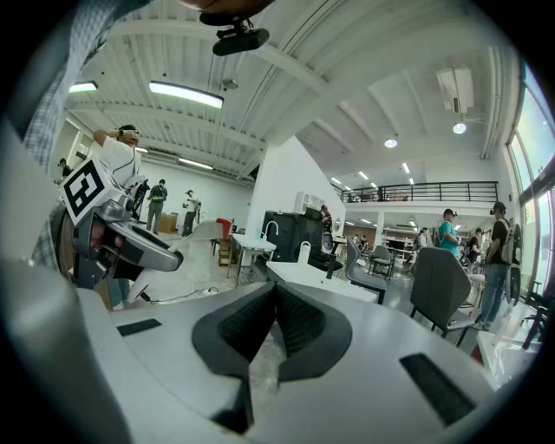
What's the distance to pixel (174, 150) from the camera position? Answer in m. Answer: around 3.16 meters
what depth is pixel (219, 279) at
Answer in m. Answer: around 1.97 meters
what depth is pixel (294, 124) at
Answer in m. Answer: around 1.75 meters
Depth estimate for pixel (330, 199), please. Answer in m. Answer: around 4.43 meters
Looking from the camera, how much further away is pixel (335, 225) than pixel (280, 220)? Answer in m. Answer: around 2.25 meters
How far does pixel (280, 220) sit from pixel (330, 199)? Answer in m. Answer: around 2.84 meters
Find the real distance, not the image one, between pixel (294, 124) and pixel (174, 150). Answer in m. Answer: around 3.82 meters
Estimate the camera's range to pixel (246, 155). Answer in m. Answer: around 3.58 meters
